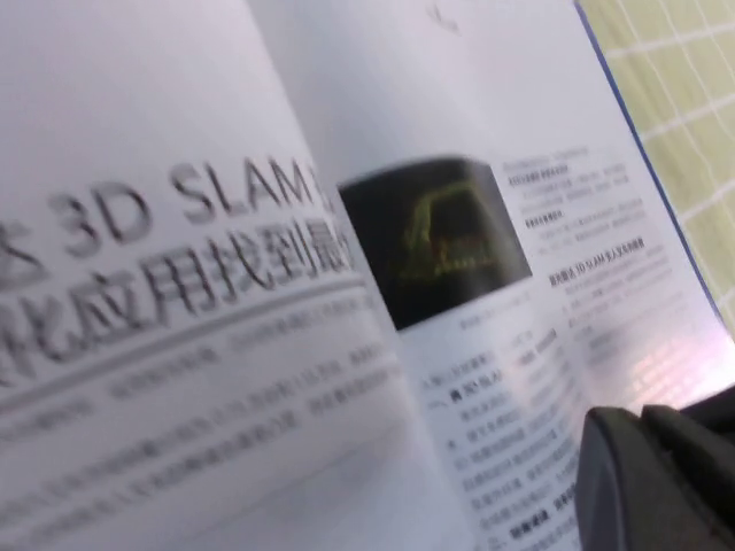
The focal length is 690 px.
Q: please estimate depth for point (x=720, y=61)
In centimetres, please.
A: 50.6
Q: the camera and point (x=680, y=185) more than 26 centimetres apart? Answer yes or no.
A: yes
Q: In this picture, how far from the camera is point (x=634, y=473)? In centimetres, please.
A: 8.8
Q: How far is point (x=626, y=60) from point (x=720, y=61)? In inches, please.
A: 5.8
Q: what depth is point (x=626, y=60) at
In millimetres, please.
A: 409
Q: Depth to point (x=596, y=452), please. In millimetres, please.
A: 103
